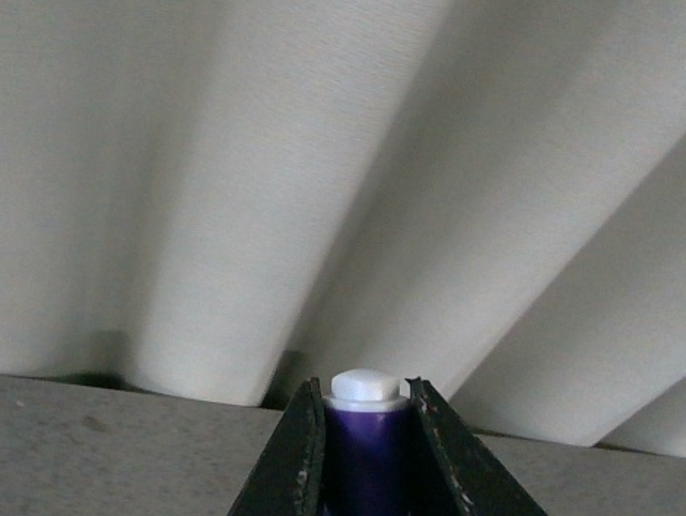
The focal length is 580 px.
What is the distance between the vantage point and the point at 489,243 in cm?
31.4

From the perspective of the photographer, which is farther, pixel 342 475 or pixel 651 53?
pixel 651 53

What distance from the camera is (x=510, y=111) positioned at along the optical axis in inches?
11.12

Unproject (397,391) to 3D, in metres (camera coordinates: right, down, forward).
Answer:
(0.009, 0.021, 0.093)

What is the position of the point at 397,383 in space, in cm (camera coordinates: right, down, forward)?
(0.9, 2.0, 9.4)

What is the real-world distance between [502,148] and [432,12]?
9.1 centimetres

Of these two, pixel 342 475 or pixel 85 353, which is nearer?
pixel 342 475

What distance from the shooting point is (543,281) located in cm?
31.9

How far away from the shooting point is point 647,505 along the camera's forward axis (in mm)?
477

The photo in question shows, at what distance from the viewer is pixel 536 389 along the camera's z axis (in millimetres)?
465

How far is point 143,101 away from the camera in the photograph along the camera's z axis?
0.27m

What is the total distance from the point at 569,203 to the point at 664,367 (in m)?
0.20

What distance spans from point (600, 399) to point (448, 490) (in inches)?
16.60

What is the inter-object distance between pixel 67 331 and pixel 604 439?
1.488 ft

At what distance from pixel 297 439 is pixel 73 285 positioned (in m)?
0.29

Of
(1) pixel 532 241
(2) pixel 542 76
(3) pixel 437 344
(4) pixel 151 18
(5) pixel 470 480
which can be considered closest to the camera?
(5) pixel 470 480

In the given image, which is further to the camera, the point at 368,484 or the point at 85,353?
the point at 85,353

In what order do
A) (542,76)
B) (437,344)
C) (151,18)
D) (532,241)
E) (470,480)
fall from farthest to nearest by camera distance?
(437,344)
(532,241)
(542,76)
(151,18)
(470,480)

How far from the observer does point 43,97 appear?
24.0cm

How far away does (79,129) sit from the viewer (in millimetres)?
260

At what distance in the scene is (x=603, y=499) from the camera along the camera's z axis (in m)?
0.46

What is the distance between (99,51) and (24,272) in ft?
0.44

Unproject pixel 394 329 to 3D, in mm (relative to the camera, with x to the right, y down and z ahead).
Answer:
(33, 47, 378)
